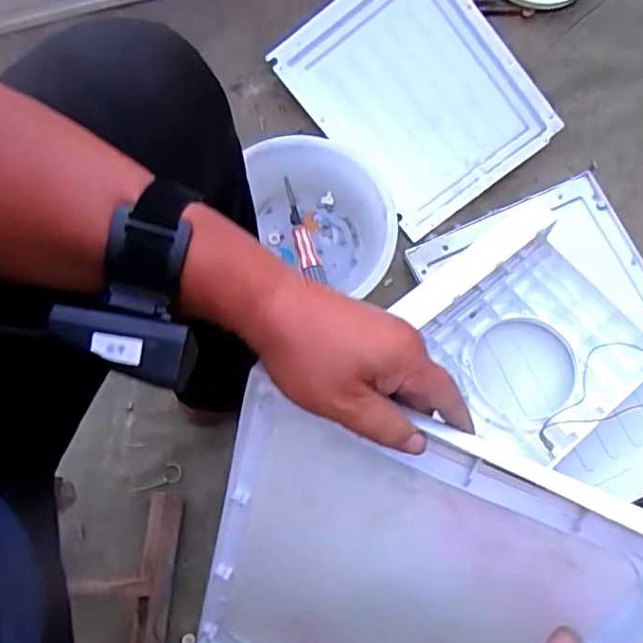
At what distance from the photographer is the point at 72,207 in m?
0.307

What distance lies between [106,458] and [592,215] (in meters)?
0.738

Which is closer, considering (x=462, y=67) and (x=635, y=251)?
(x=635, y=251)

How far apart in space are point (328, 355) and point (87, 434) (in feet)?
1.846

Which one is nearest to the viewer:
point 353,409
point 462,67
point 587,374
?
point 353,409

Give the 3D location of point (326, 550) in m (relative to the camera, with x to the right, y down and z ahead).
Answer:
(0.005, 0.185, 0.454)

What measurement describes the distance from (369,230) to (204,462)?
403 millimetres

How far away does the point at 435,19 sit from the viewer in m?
0.904

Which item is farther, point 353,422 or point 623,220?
point 623,220

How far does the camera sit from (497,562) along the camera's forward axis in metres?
0.382

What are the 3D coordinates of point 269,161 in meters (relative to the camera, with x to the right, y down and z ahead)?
(-0.066, -0.217, 0.843)

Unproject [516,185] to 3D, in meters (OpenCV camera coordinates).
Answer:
(0.294, -0.200, 0.863)

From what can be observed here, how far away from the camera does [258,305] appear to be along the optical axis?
0.317m

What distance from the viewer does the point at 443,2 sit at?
899 mm

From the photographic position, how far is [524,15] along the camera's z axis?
95.2 centimetres

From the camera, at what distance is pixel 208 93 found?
1.499 feet

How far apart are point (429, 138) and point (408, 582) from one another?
0.671 m

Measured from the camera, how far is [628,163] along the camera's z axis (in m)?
0.854

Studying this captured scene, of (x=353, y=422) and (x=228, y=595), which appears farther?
(x=228, y=595)

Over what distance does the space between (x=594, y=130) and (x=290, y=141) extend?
1.526 feet

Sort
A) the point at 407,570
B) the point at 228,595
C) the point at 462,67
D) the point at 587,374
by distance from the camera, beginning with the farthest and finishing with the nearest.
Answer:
the point at 462,67 → the point at 587,374 → the point at 228,595 → the point at 407,570

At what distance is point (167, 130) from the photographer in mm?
468

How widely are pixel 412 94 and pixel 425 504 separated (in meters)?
0.700
